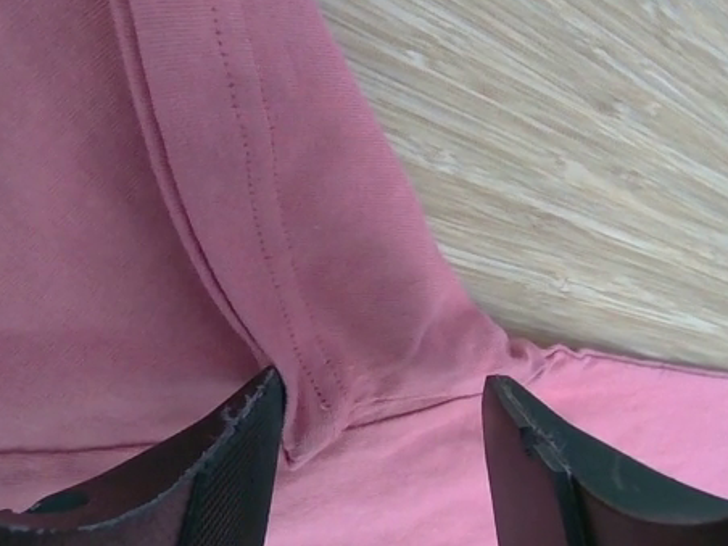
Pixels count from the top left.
Tell me how much farther the gripper must advance to line up with the pink cloth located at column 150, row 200. (in cm) A rough figure will do. 2 centimetres.
State whether the pink cloth appears left or right of the gripper. Left.
